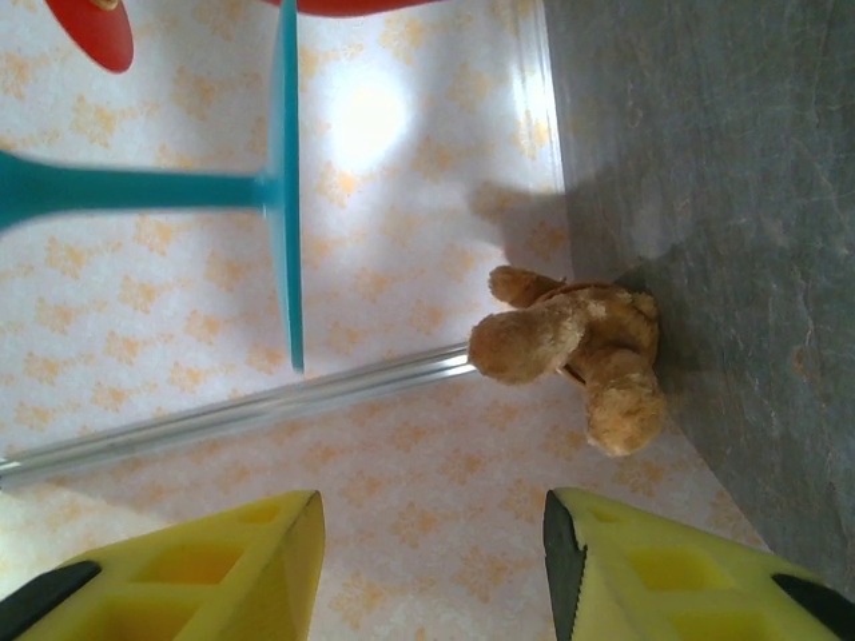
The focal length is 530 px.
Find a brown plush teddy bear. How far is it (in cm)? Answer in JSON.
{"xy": [592, 333], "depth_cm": 46.7}
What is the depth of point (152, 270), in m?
0.696
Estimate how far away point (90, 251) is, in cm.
67.7
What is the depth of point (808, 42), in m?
0.231
